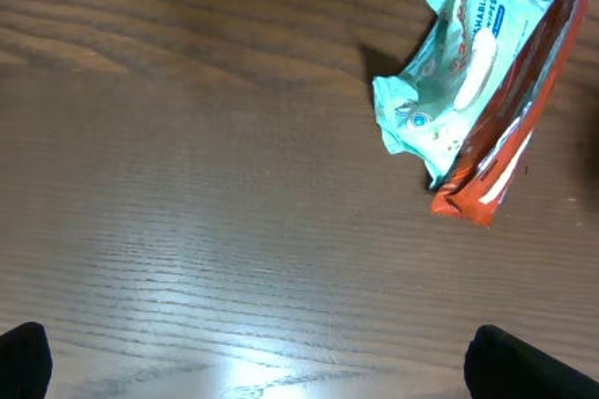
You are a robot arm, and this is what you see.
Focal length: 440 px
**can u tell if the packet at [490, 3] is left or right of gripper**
right

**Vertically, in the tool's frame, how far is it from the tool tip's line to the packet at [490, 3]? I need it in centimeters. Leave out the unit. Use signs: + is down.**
-6.2

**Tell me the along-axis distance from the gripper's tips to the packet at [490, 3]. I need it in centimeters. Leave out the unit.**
17.7

